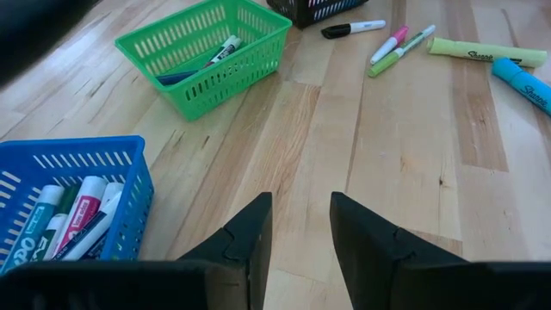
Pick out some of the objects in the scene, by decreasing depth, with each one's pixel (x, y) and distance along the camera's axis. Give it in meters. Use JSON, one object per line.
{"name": "black marker", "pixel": [342, 30], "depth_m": 0.360}
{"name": "red marker", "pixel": [233, 42], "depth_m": 0.346}
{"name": "pink marker", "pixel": [399, 36], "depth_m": 0.341}
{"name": "green plastic basket", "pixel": [186, 40], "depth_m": 0.330}
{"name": "yellow-green marker", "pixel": [392, 58], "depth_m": 0.319}
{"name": "yellow-green marker", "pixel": [527, 58], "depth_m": 0.306}
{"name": "blue marker", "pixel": [168, 80], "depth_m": 0.293}
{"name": "blue marker", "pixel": [528, 85], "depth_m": 0.279}
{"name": "blue plastic basket", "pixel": [26, 166], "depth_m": 0.214}
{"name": "red marker", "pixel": [87, 203], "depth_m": 0.209}
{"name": "green marker", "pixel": [48, 241], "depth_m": 0.198}
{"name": "blue marker", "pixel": [21, 251], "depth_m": 0.195}
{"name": "black marker", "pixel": [100, 223], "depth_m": 0.185}

